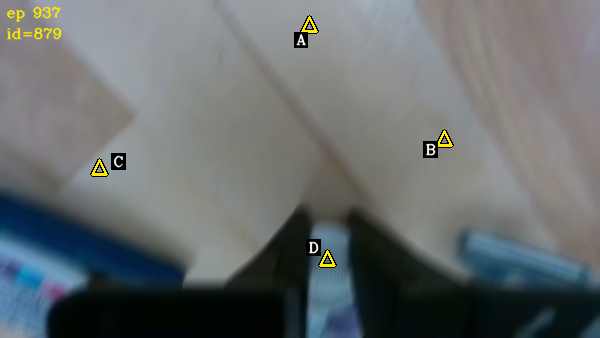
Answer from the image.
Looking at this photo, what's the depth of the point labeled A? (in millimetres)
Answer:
The point labeled A lies at roughly 85 millimetres from the camera.
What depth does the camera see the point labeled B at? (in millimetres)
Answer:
The distance between the lens and the point labeled B is 96 millimetres.
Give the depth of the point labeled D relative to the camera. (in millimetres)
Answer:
From the lens, the point labeled D is about 103 millimetres away.
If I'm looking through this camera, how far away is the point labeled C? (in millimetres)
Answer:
Measured from the camera, the point labeled C is 103 millimetres away.
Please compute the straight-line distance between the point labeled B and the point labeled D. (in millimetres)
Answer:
The distance separating the point labeled B and the point labeled D is roughly 54 millimetres.
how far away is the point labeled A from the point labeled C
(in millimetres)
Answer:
The straight-line distance between the point labeled C and the point labeled A is 83 millimetres.
